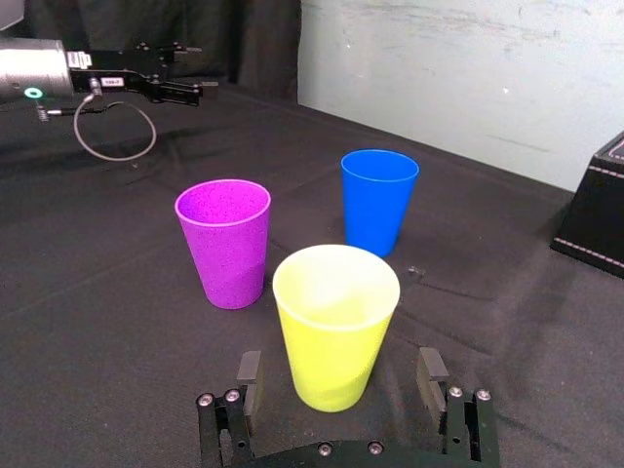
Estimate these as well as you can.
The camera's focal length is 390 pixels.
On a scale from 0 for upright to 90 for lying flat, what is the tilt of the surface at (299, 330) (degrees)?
8
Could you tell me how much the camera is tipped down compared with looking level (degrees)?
34
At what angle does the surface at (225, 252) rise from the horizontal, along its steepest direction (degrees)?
82
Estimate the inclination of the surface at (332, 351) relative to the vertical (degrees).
8
